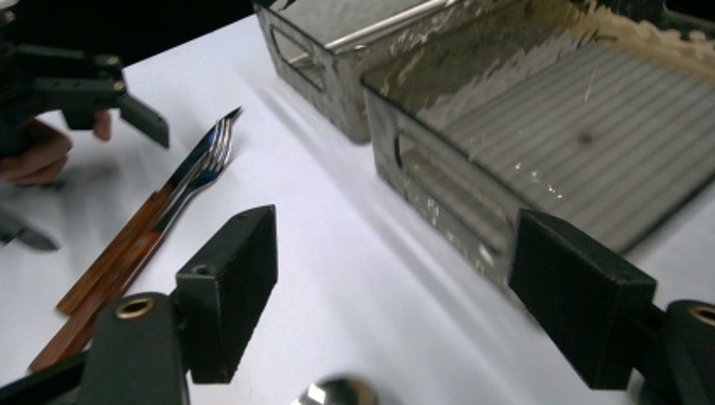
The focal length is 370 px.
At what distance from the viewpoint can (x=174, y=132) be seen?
0.335 m

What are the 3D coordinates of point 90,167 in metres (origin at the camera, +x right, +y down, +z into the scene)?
(-0.235, -0.030, 0.320)

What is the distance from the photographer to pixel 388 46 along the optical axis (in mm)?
235

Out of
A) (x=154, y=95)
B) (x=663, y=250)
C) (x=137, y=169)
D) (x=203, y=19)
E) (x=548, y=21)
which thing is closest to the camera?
(x=663, y=250)

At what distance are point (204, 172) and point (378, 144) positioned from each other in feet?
0.476

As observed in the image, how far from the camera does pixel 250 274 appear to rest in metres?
0.081

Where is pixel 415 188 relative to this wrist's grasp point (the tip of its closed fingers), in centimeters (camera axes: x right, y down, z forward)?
(2.6, -1.5, 10.6)

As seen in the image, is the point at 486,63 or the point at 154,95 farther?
the point at 154,95

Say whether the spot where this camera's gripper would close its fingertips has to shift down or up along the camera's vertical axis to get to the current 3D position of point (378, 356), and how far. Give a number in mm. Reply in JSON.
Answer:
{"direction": "down", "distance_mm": 72}

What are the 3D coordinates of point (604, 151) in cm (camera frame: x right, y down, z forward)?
(16.6, -3.4, 24.4)

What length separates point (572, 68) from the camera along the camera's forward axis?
0.999ft

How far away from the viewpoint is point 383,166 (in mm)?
245

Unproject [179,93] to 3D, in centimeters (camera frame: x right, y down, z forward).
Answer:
(-18.4, -11.2, 37.7)

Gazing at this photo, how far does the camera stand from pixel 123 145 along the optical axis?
0.335 m

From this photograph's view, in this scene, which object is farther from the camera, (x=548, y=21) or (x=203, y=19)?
(x=203, y=19)

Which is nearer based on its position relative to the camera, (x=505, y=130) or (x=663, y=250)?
(x=663, y=250)

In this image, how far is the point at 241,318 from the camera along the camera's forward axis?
0.077 m

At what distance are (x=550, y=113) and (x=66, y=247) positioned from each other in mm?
371

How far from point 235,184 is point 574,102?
10.48 inches

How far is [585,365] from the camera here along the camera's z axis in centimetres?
7.3

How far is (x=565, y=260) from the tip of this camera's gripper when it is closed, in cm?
5.0

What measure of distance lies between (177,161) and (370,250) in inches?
7.54

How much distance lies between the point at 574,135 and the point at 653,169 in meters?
0.051

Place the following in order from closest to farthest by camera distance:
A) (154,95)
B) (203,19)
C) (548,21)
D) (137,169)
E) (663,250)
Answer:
(663,250) → (548,21) → (137,169) → (154,95) → (203,19)

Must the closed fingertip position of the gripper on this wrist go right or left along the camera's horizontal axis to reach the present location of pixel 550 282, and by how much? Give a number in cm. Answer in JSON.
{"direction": "right", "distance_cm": 3.5}

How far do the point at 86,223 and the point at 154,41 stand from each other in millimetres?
315

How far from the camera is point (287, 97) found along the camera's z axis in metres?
0.343
